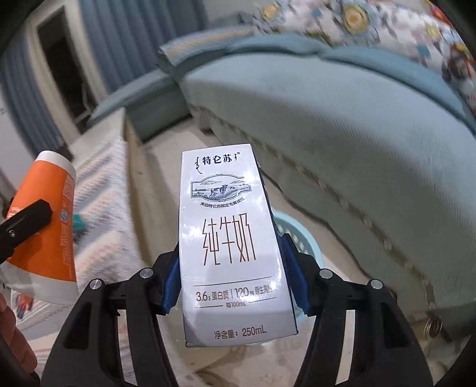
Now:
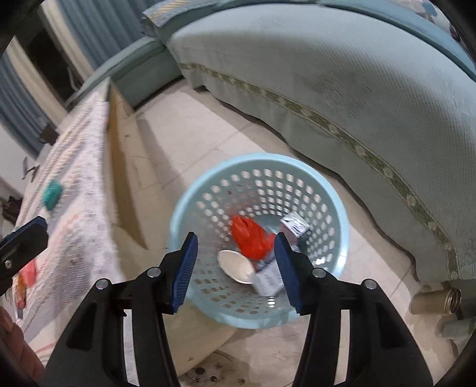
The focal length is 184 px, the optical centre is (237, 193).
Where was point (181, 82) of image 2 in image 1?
[189, 121]
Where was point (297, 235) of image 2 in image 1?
hidden
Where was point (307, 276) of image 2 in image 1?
on the gripper
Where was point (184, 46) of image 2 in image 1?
[195, 90]
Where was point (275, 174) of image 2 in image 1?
hidden
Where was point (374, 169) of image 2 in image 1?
[356, 218]
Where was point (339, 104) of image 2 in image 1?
[327, 164]
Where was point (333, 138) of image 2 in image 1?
[321, 191]
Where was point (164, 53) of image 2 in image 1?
[176, 91]
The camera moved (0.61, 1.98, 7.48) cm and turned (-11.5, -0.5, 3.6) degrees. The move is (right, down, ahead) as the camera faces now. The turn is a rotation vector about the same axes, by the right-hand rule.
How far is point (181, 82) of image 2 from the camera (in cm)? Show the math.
Same point in image 1: (189, 121)
Lens distortion: too large to triangulate
Depth by eye ≈ 112.2 cm
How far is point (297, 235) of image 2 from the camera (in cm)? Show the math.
Same point in image 1: hidden, so can't triangulate
Depth by eye ≈ 34.3 cm
